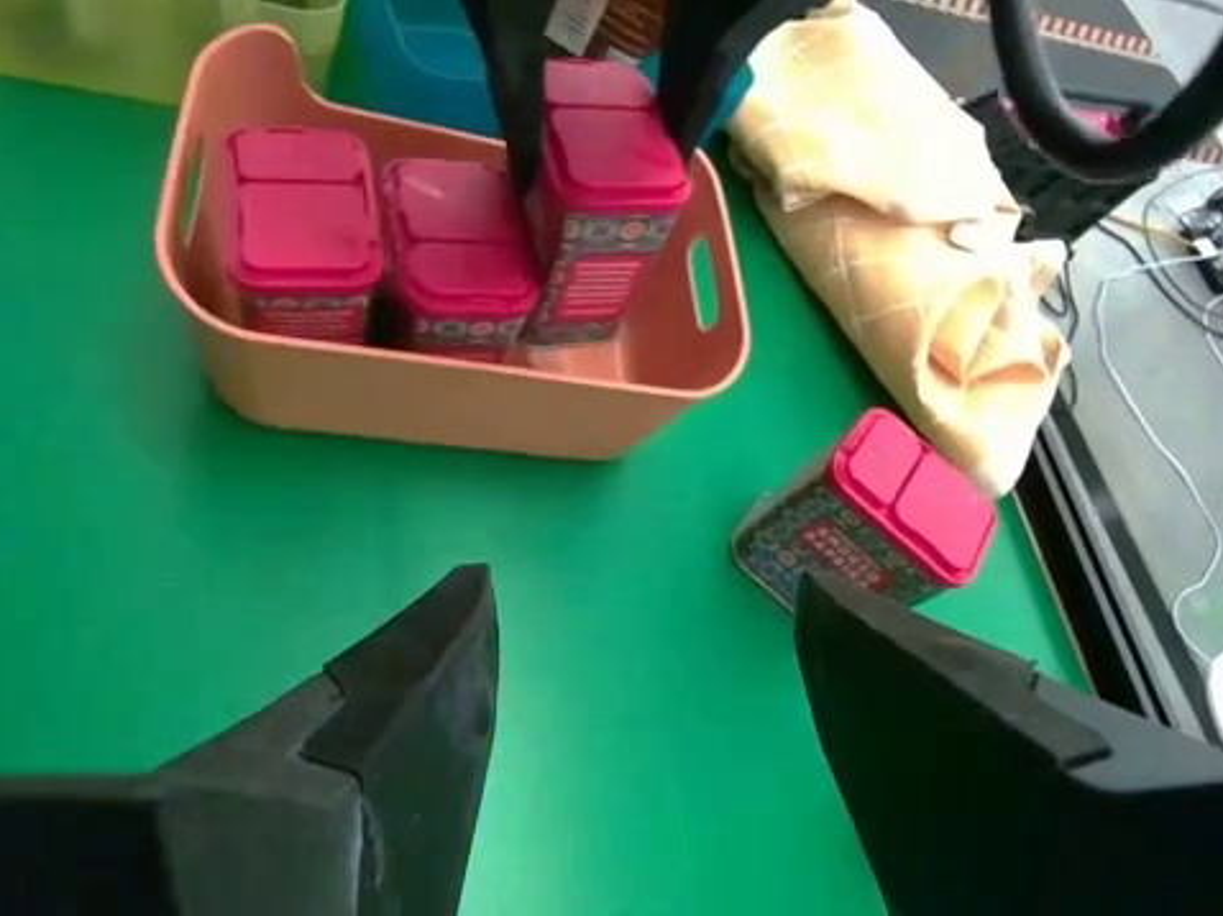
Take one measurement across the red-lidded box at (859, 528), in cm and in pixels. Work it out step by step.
Real size ~ 6.3 cm
Edge pixels: (804, 473), (926, 594)
Size in pixels = sqrt((926 - 804)**2 + (594 - 473)**2) = 172 px
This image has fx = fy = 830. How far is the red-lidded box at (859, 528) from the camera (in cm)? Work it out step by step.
Distance = focal length * real size / size in pixels = 830 * 6.3 / 172 = 30.4 cm
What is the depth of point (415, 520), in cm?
32.0
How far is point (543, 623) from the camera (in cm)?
31.9
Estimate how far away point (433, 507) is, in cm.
32.5
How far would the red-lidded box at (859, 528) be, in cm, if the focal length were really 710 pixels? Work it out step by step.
Distance = focal length * real size / size in pixels = 710 * 6.3 / 172 = 26.0 cm
